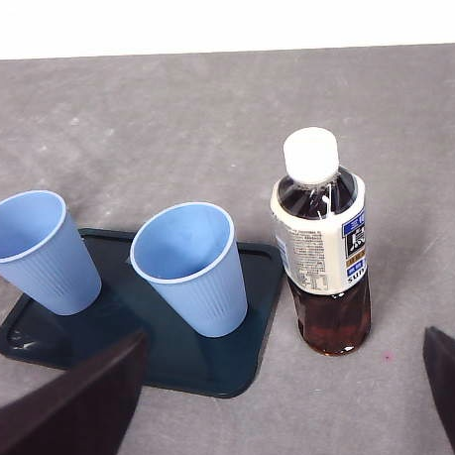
tool tip to the dark tray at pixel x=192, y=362, in tool frame
In centimetres, please. A rough figure will do.
Go 8 centimeters to the left, 17 centimeters down and 22 centimeters forward.

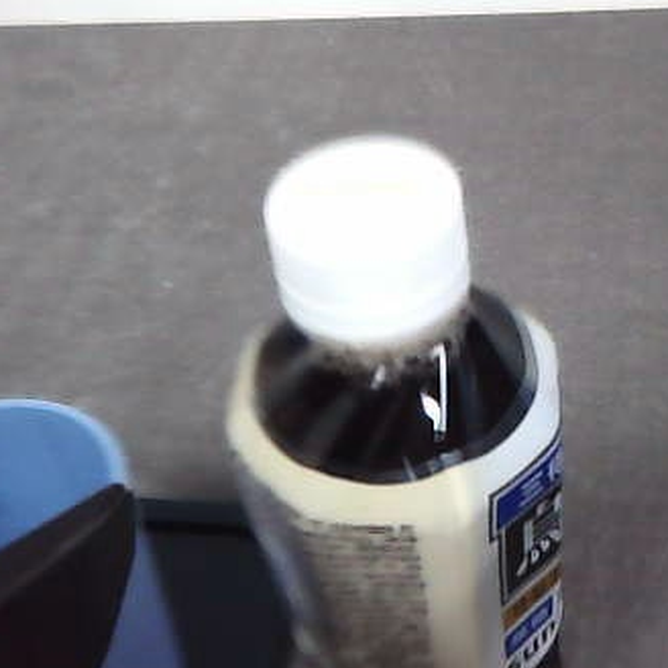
tool tip to the bottle, in tool frame
In centimetres, please. A rough figure will do.
Go 0 centimeters to the left, 0 centimeters up and 2 centimeters forward.

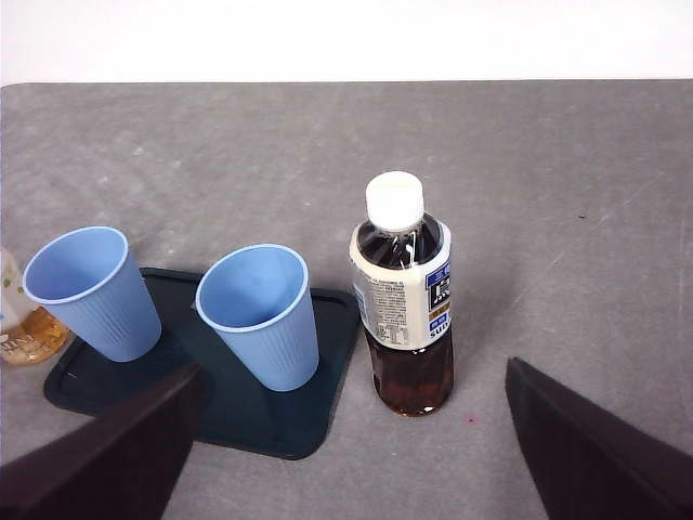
tool tip to the dark tray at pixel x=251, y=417, in tool frame
In centimetres, please. A rough figure will do.
Go 8 centimeters to the left, 19 centimeters down and 22 centimeters forward.

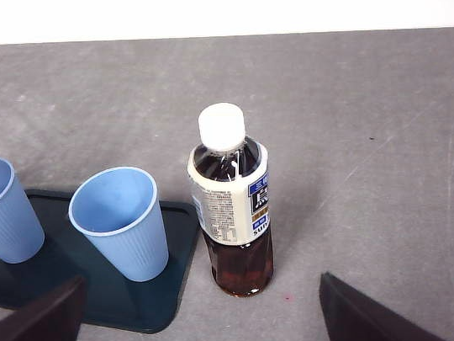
tool tip to the dark tray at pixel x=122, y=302, in tool frame
In centimetres, please. A rough figure will do.
Go 8 centimeters to the left, 17 centimeters down and 22 centimeters forward.

